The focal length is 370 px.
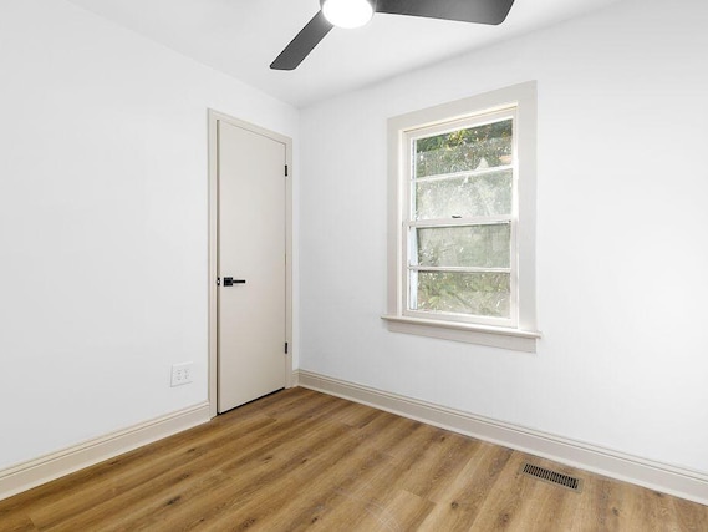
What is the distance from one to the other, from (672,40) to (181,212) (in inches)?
119

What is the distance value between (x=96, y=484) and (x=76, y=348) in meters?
0.72

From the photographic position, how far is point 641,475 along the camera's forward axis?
1.85 meters

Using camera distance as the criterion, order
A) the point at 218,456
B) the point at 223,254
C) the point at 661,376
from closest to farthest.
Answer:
the point at 661,376 < the point at 218,456 < the point at 223,254

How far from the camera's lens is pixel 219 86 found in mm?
2807

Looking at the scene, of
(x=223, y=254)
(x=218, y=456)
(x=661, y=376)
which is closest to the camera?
(x=661, y=376)

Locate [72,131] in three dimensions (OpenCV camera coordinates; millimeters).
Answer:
(-1549, -743, 2105)

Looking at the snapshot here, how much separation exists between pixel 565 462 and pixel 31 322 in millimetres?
3007

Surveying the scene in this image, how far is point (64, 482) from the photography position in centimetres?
200

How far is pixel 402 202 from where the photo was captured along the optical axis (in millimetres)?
2803

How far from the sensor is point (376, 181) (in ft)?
9.56

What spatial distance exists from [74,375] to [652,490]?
3150 millimetres

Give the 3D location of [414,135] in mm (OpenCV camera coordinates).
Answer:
(466, -988, 2749)

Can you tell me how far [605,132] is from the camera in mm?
1947

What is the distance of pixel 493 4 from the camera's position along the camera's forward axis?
1.40 metres

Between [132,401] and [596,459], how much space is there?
9.06 feet

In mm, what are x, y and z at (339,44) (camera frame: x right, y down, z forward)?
(-92, -1433, 2377)

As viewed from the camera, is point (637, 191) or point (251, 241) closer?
point (637, 191)

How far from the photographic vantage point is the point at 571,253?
81.2 inches

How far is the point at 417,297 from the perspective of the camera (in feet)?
9.22

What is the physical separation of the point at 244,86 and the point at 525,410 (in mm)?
3123

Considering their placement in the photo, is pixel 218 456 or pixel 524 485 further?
pixel 218 456

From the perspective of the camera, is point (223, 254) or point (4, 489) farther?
point (223, 254)
